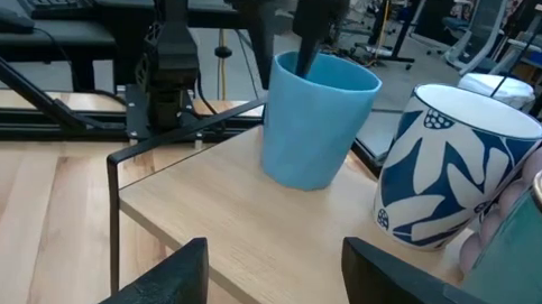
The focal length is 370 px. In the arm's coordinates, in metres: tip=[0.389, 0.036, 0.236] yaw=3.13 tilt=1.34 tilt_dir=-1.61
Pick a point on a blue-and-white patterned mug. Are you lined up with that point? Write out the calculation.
Blue-and-white patterned mug: at (466, 140)
Going straight down, the gripper lands: below the picture
Gap right in the picture ≈ 0.128 m
Gap up in the picture ≈ 0.123 m
Picture right, in the arm's axes = (cos(yaw), sin(yaw)) = (cos(3.13), sin(3.13)) = (-1.000, 0.012)
Picture up, in the arm's axes = (-sin(yaw), cos(yaw)) = (-0.012, -1.000)
Move = gap right * picture right + gap up * picture up = 0.128 * (-1.000, 0.012) + 0.123 * (-0.012, -1.000) = (-0.129, -0.121) m
Goal = tip + move = (0.389, 0.036) + (-0.129, -0.121) = (0.260, -0.085) m
Distance to move = sqrt((-0.129)^2 + (-0.121)^2) = 0.177 m
Lined up (within 0.02 m)? 0.177 >= 0.02, so no
